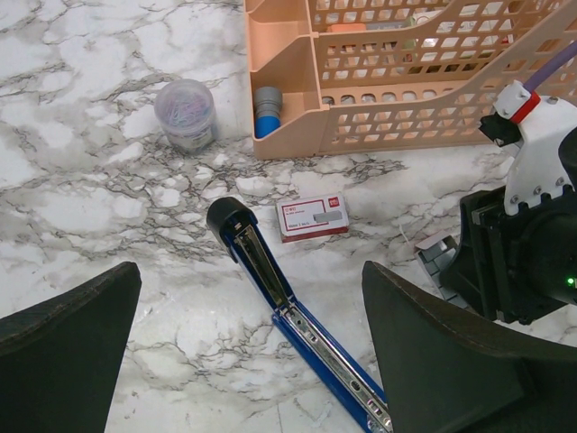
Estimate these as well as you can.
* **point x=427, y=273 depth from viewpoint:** 38.8 centimetres
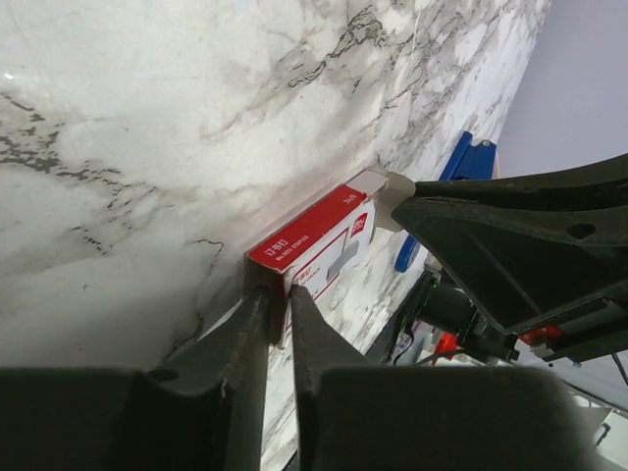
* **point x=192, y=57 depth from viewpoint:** 8.9 centimetres
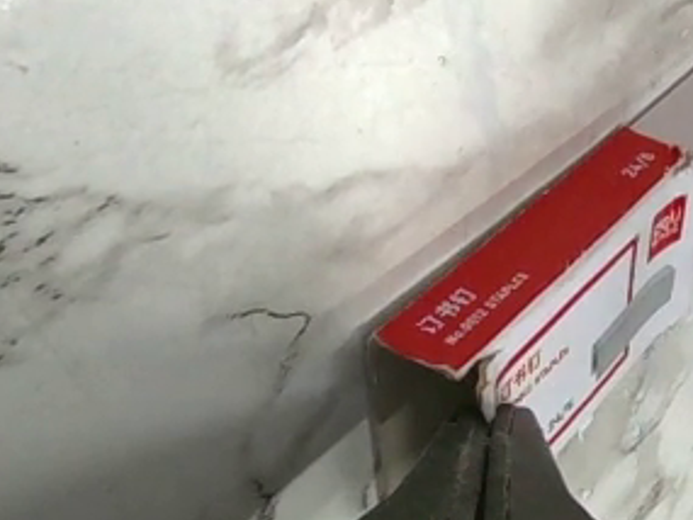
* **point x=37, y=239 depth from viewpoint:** 10.1 centimetres
